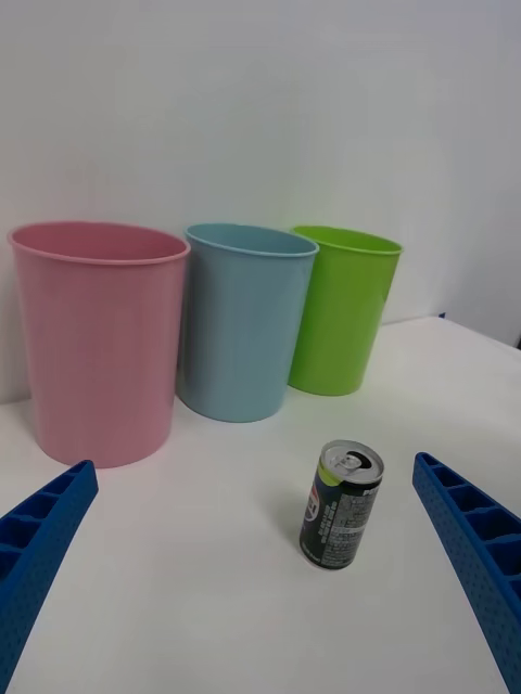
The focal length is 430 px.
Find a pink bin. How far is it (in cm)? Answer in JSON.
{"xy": [101, 336], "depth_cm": 37.7}
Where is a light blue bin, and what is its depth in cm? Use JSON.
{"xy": [240, 318], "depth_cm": 48.5}
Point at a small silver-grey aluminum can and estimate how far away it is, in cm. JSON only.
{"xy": [340, 505], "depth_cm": 33.8}
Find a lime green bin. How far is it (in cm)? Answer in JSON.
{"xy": [342, 307], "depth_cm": 57.7}
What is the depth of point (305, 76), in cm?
57.0
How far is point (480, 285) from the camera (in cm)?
113.4
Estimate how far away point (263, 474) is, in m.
0.468
